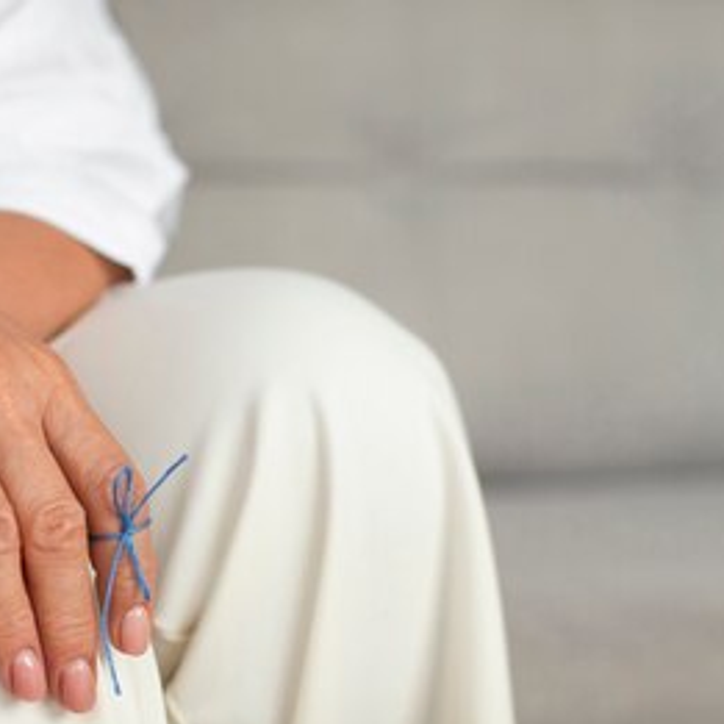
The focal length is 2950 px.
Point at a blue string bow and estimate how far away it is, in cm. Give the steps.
Position in the image: (126, 550)
Edges: (115, 692), (176, 459)
Span in the image = √((176 − 115)² + (692 − 459)²) = 241 px
Actual span ≈ 7.1 cm
Depth = focal length × actual span ÷ span in the image = 2950 × 7.1 ÷ 241 = 86.9 cm
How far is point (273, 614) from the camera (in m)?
0.96
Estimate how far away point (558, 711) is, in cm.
130.0
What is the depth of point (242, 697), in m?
0.96
